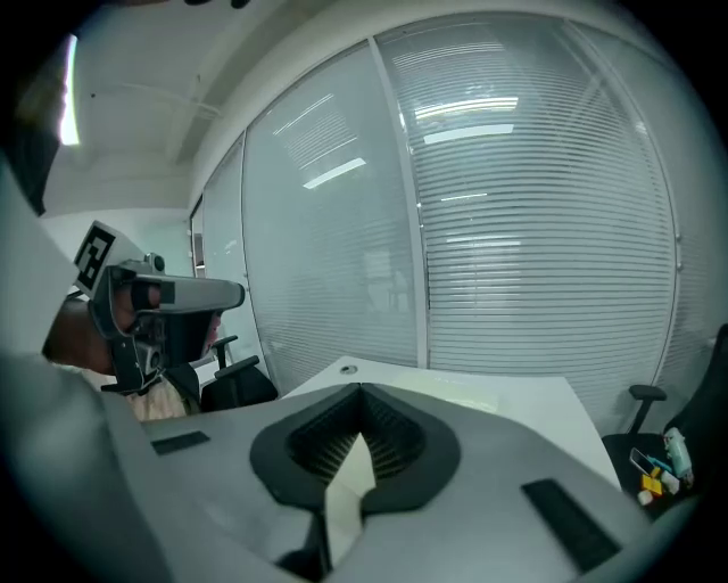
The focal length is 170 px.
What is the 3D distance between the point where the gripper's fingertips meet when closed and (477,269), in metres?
0.480

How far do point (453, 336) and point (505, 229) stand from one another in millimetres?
352

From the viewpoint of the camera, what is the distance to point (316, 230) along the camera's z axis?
2.199 feet

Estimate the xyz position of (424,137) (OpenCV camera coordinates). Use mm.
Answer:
(189, -501, 421)

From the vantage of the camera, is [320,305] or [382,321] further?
[320,305]

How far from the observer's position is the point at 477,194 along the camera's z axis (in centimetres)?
39.8

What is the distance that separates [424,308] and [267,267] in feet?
2.672

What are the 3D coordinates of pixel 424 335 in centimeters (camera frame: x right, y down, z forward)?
(19.1, 13.5, 53.0)

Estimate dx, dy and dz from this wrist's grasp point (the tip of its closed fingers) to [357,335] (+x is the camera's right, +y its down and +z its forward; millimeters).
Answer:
(-25, 112, 560)

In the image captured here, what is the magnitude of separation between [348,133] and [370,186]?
10.59 inches

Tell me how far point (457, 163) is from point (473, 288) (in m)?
0.377

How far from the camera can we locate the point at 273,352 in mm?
972

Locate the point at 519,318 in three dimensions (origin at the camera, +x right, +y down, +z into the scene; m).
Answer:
(0.442, 0.071, 0.395)

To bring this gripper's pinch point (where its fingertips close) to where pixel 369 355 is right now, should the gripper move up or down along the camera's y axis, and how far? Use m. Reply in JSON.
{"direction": "down", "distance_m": 0.193}

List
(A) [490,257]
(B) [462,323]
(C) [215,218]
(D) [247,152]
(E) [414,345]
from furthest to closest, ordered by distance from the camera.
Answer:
(C) [215,218]
(D) [247,152]
(E) [414,345]
(B) [462,323]
(A) [490,257]

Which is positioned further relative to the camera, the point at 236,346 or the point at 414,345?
the point at 236,346

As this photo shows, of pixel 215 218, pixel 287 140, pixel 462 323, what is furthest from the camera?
pixel 215 218

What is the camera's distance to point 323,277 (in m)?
0.692

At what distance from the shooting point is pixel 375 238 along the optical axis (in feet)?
1.861

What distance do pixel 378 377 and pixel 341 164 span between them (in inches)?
30.58

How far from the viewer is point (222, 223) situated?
3.553 ft

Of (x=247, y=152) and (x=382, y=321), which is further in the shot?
(x=247, y=152)

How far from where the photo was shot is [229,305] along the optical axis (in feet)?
0.417

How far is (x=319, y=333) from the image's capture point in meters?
0.757

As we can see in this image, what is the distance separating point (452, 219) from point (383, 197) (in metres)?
0.232

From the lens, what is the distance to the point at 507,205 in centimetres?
36.3

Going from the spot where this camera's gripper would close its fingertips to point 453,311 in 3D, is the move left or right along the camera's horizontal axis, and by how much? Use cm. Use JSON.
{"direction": "right", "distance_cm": 27.4}
